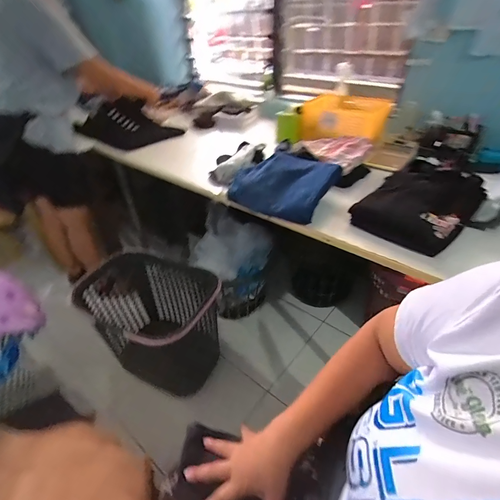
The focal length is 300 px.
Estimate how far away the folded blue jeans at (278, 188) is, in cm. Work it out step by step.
Opposite edges: (227, 196), (341, 170)
True size ≈ 30.0 cm
Size in pixels = √((341 - 227)² + (196 - 170)²) = 117 px
Distance = focal length · true size / size in pixels = 300 · 30.0 / 117 = 76.9 cm
